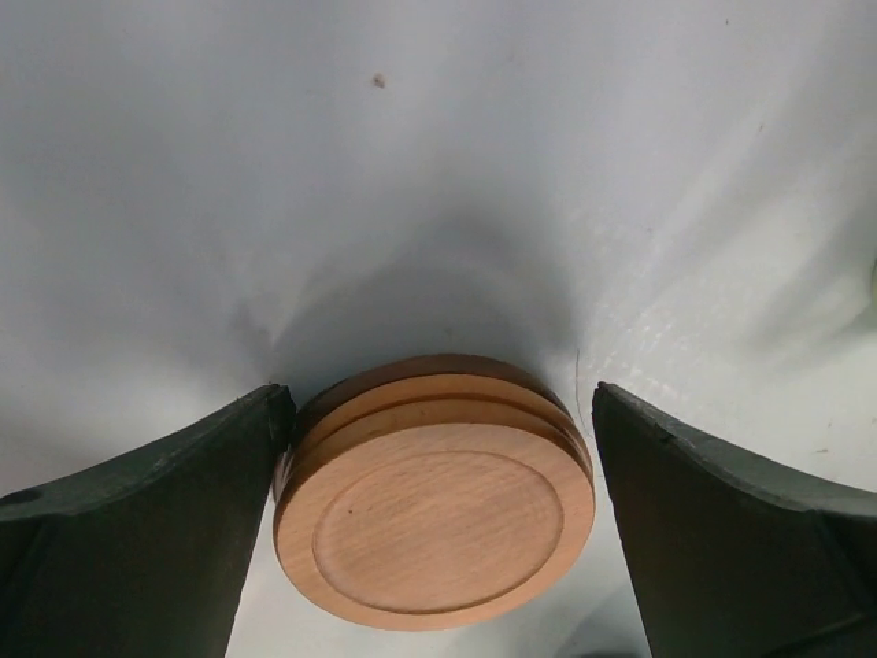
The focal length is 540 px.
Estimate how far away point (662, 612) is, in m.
0.103
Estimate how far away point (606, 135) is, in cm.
12.7
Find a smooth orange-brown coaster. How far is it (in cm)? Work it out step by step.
Pixel: (436, 496)
Edges: (274, 527), (590, 463)
Size in pixels = √((590 - 274)² + (527 - 463)²) = 322 px
Real size ≈ 8.4 cm
Depth = focal length · real size / size in pixels = 540 · 8.4 / 322 = 14.1 cm
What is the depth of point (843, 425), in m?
0.195
